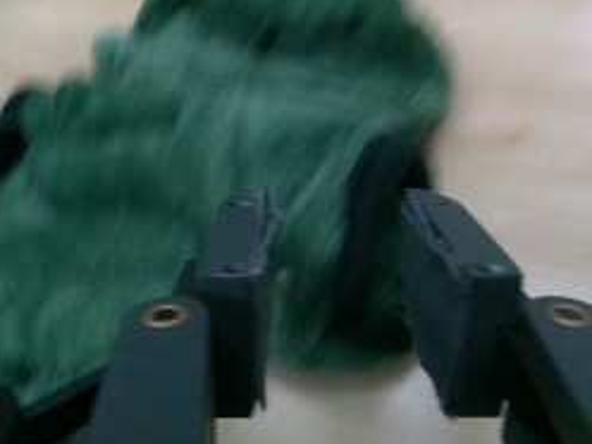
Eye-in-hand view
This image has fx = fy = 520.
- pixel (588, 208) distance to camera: 13 cm.
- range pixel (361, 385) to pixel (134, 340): 8 cm.
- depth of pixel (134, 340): 6 cm.
